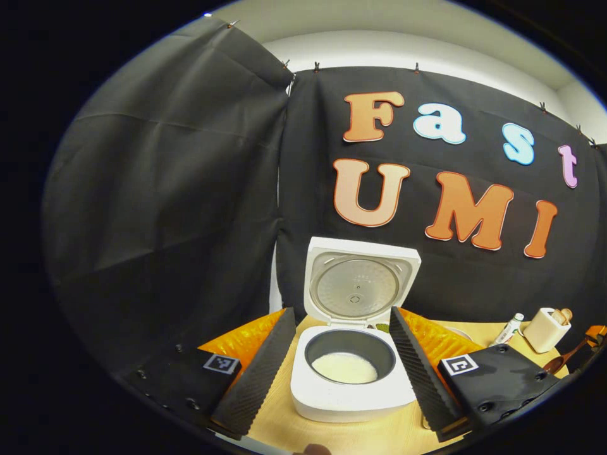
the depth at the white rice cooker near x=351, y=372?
It's roughly 15 inches from the lens.
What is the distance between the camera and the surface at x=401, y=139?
About 26 inches from the camera.
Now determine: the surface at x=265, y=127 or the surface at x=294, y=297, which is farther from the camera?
The surface at x=294, y=297 sits farther back.
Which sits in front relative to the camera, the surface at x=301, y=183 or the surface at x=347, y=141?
The surface at x=347, y=141 is nearer the lens.
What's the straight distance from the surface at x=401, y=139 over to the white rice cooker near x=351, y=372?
Just about 36 inches.
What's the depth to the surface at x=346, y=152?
Roughly 31 inches from the viewpoint.
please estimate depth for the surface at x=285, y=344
About 5 inches.
